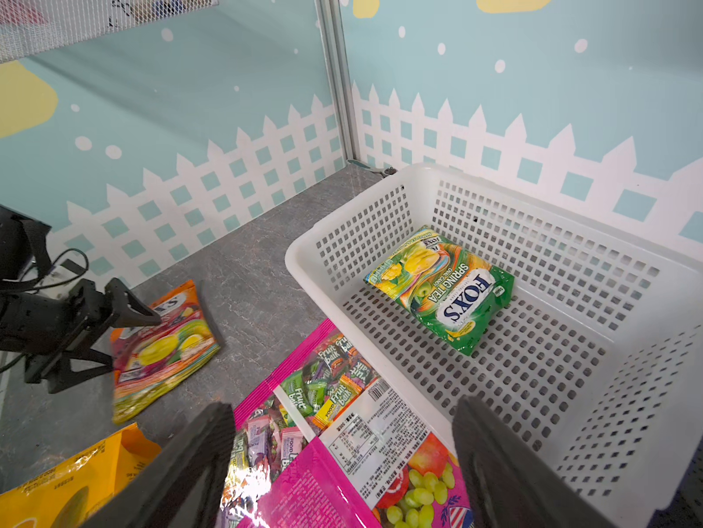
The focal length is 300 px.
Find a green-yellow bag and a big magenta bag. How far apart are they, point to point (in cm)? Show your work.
Green-yellow bag: pixel (443, 287), depth ≈ 38.8 cm
Big magenta bag: pixel (307, 494), depth ≈ 24.4 cm
Gap in the image plane ≈ 21.8 cm
Depth gap = 38.8 − 24.4 = 14.4 cm
Distance = √(gap in the image plane² + depth gap²) = √(21.8² + 14.4²) = 26.1 cm
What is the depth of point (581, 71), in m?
0.33
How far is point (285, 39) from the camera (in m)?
0.56
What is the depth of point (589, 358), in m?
0.32
